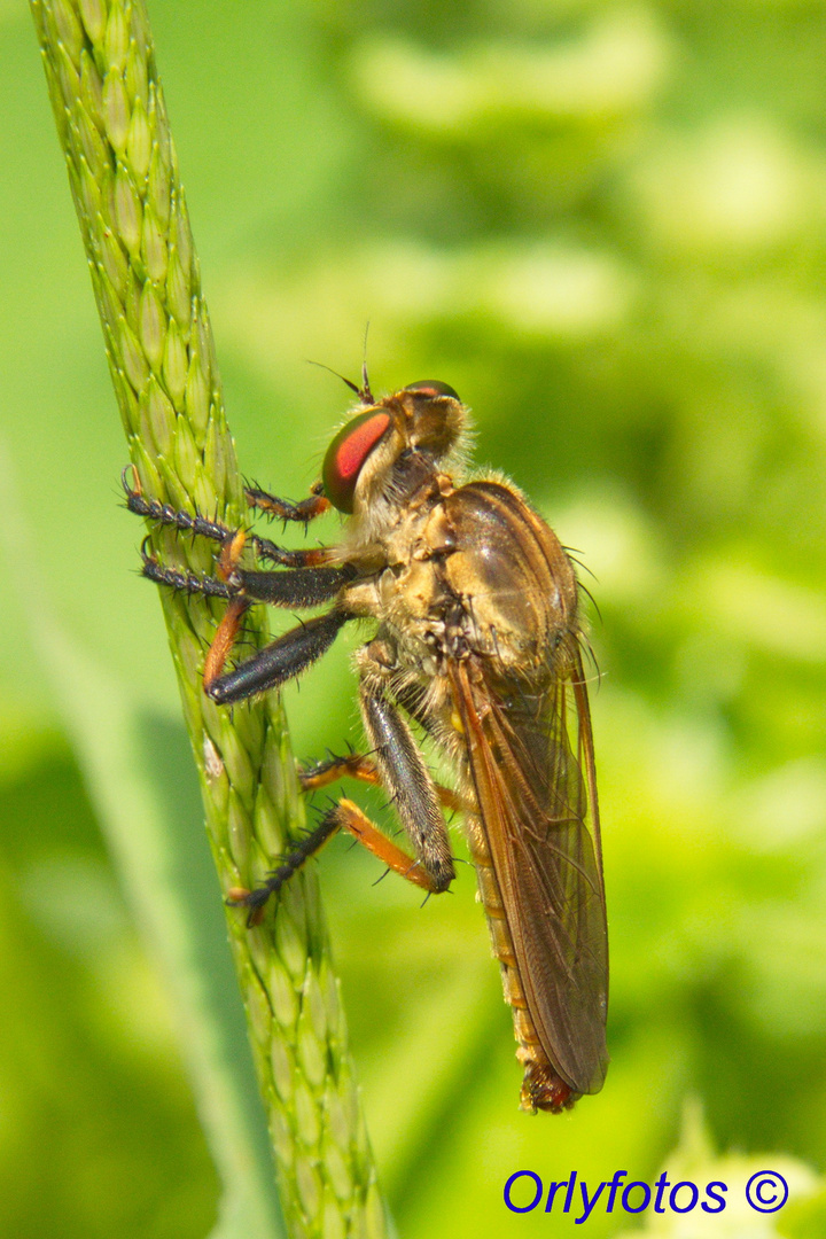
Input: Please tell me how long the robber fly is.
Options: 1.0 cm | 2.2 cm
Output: 2.2 cm
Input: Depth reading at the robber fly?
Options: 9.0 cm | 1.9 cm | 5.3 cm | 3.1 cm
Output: 5.3 cm
